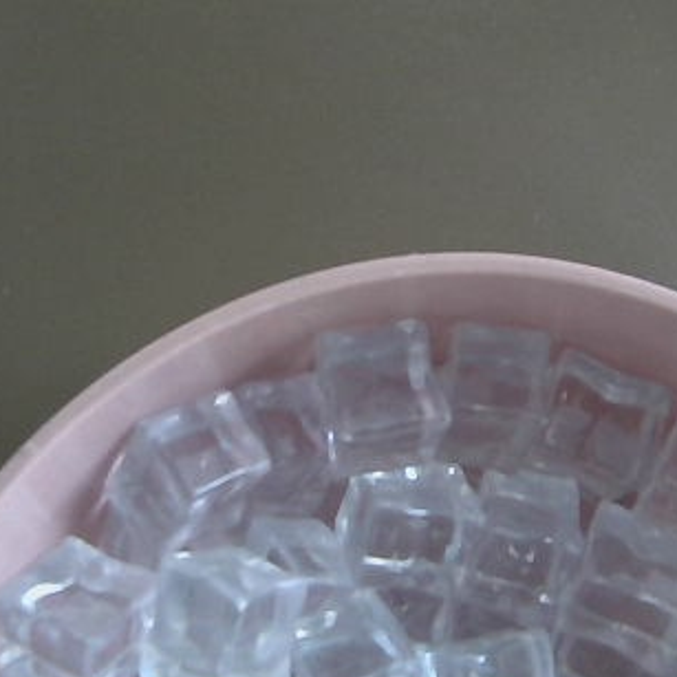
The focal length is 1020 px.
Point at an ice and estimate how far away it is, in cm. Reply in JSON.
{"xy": [219, 642], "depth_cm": 18.9}
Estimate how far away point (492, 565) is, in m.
0.208
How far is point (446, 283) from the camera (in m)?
0.178
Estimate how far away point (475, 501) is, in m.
0.209
